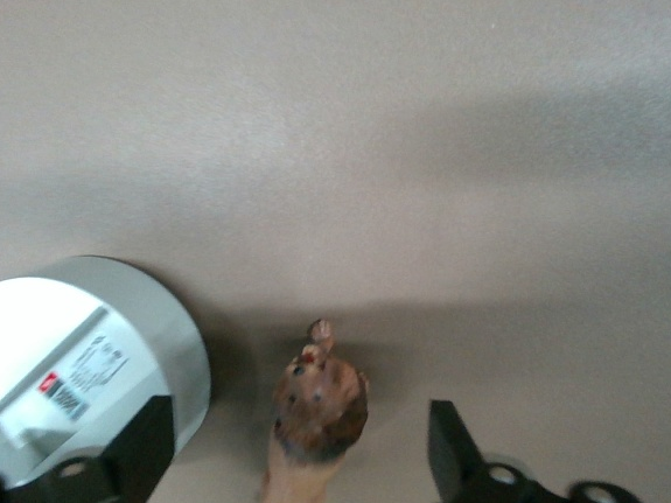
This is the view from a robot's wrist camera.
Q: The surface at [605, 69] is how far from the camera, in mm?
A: 167 millimeters or so.
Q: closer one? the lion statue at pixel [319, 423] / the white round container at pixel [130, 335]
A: The lion statue, by the look of it.
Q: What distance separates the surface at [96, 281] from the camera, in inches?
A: That's 7.7 inches.
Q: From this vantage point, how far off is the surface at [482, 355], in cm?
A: Its depth is about 20.0 centimeters.
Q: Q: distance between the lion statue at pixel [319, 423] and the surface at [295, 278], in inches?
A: Straight line: 3.1 inches.
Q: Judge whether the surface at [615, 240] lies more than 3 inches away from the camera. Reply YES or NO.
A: YES
